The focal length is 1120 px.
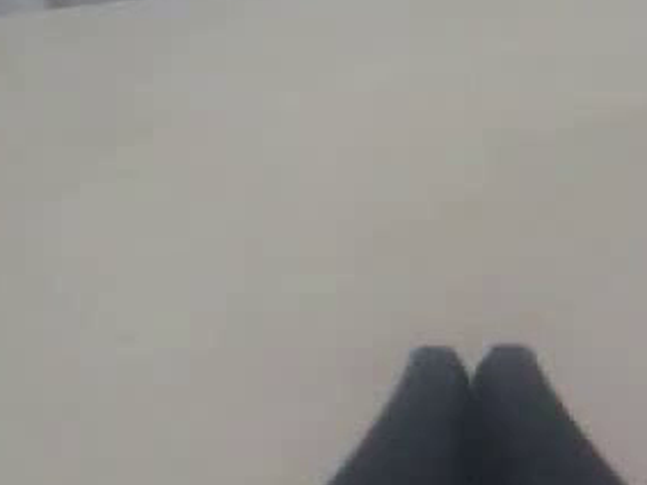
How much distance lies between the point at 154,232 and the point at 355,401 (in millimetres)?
146

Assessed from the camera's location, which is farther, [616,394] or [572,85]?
[572,85]

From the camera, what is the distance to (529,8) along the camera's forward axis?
2.015 feet

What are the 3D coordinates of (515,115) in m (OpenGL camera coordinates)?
(0.090, 0.060, -0.524)

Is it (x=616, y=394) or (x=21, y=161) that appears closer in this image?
(x=616, y=394)

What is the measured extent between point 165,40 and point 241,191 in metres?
0.178

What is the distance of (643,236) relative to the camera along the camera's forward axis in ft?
1.423

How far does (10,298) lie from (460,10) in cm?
29.1

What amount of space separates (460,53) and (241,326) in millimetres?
219

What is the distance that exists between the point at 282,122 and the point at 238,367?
0.171 metres

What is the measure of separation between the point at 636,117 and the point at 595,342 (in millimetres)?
151

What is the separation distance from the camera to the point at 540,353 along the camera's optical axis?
39.4 centimetres

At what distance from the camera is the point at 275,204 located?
501 mm

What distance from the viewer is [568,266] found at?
0.429 meters

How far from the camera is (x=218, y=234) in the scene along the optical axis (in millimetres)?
490

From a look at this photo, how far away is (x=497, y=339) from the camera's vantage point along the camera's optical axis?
0.405 m

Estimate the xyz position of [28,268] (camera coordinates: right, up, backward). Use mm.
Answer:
(-121, -10, -496)

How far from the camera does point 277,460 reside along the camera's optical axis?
38.1 centimetres

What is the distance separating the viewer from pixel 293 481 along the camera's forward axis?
37.3cm

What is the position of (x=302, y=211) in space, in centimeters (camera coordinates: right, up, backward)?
(-0.9, 1.3, -49.2)

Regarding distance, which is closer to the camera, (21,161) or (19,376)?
(19,376)
